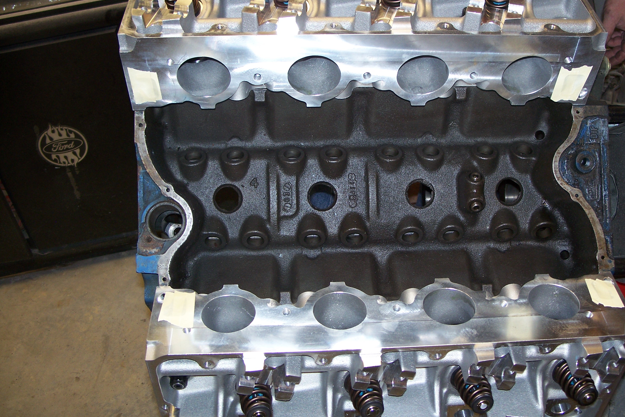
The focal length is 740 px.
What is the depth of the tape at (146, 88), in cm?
83.2
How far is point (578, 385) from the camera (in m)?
0.844
